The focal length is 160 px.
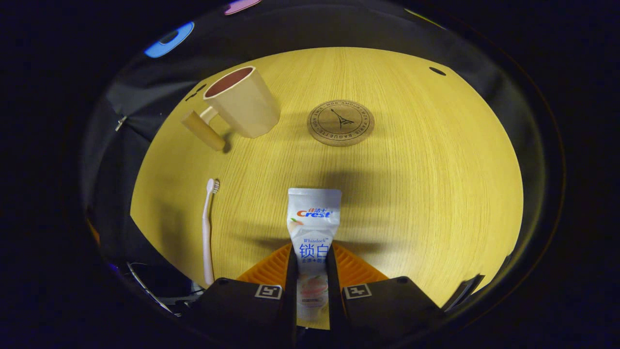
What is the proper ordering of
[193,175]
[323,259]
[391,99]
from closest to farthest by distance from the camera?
[323,259] < [391,99] < [193,175]

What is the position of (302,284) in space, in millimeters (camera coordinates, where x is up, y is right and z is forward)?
(-102, -7, 104)

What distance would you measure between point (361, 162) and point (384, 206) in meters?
0.062

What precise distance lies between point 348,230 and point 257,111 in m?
0.192

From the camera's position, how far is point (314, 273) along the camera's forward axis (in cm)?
10.9

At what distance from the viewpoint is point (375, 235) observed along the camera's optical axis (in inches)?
5.41

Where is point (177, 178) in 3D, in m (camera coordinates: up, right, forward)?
(0.002, -0.283, 0.239)

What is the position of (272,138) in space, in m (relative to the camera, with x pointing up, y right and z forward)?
(0.064, -0.054, 0.209)

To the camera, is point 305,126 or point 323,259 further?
point 305,126

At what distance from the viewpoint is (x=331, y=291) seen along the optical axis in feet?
0.225

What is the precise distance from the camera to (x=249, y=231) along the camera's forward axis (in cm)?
16.3

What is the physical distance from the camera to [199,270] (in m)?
0.152

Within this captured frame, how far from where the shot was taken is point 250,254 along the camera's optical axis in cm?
15.1

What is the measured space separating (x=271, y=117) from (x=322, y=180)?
124 mm

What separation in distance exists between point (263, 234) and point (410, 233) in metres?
0.161

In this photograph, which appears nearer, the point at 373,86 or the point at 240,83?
the point at 240,83

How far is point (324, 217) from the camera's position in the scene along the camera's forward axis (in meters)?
0.131

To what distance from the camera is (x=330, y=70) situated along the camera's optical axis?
0.258 metres

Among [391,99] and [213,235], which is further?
[391,99]

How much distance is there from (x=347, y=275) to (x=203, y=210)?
194 mm

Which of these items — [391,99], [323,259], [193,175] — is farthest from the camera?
[193,175]

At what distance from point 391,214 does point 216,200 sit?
22.4cm

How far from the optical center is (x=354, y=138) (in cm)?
18.3
